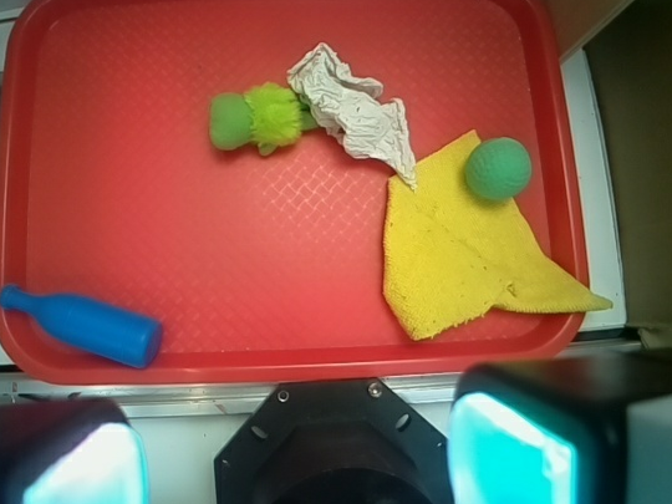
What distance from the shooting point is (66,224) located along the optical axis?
295 mm

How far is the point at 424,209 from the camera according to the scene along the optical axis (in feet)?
1.032

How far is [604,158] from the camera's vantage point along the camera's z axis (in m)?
0.338

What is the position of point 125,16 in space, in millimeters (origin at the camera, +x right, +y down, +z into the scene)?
(-174, -196, 318)

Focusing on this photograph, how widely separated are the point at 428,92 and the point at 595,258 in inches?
7.30

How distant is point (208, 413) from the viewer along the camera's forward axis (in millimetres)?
290

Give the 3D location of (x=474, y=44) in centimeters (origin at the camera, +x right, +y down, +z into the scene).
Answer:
(11.3, -16.8, 33.4)

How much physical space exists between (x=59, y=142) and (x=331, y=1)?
0.249m

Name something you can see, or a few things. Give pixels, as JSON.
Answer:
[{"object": "green ball", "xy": [497, 168]}]

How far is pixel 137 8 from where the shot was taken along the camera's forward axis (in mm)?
318

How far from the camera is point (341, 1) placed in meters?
0.335

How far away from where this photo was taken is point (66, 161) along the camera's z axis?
30.1cm

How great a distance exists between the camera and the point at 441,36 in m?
0.333

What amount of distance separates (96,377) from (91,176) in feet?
0.502

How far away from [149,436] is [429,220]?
0.262m
